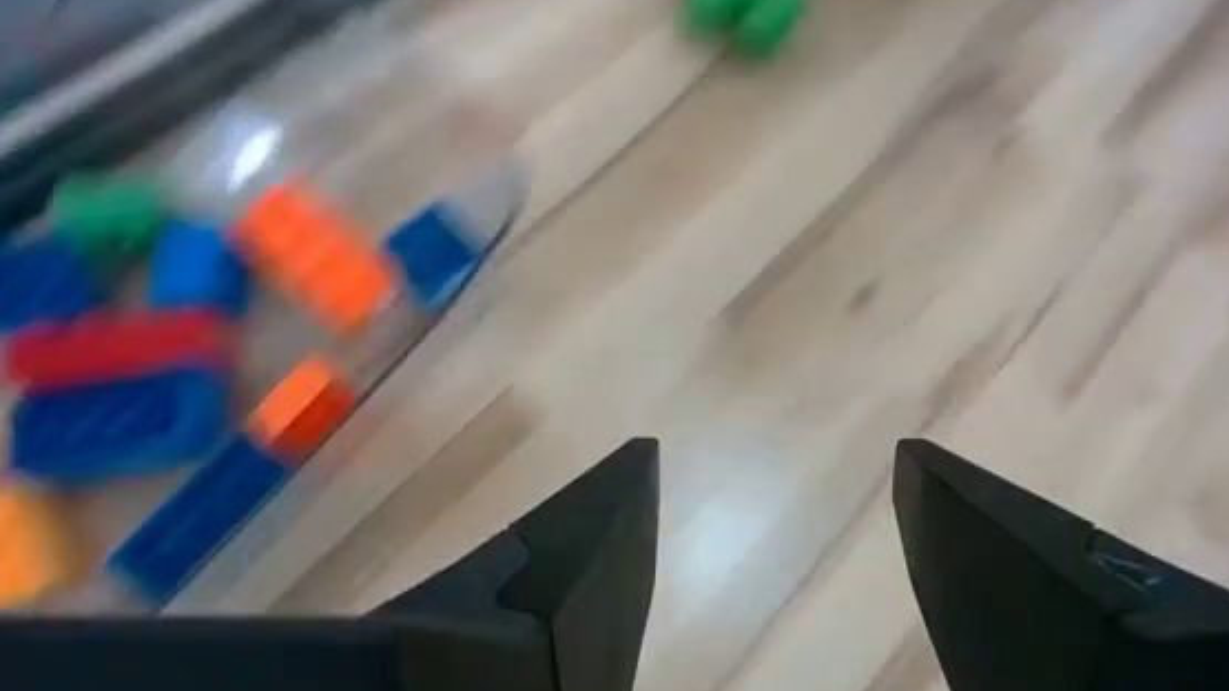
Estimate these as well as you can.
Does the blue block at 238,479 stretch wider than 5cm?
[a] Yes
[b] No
[b]
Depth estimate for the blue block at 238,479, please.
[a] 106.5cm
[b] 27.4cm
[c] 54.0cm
[b]
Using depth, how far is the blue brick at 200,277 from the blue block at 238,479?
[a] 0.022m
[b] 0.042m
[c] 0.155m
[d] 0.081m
[d]
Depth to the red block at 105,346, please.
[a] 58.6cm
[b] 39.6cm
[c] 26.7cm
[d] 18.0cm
[c]
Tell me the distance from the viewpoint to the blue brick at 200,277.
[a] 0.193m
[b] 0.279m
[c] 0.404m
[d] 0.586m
[b]
